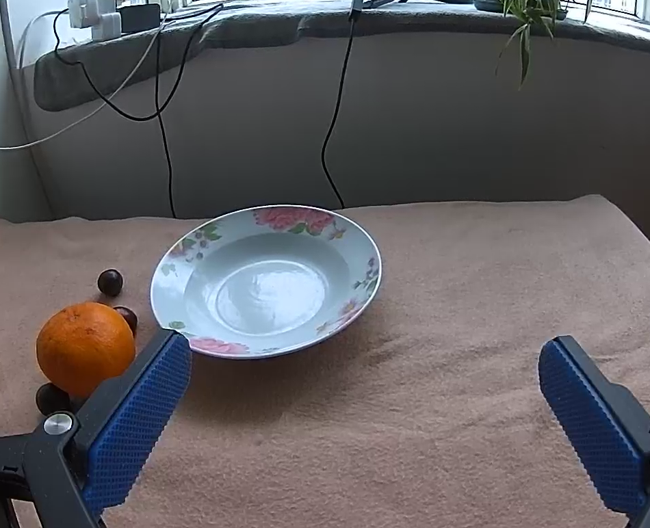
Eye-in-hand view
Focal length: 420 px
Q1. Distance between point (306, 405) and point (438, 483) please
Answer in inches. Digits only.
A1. 3.7

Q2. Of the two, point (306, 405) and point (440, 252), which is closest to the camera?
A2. point (306, 405)

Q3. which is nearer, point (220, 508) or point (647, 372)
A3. point (220, 508)

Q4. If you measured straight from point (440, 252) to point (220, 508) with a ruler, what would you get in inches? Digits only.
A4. 10.9

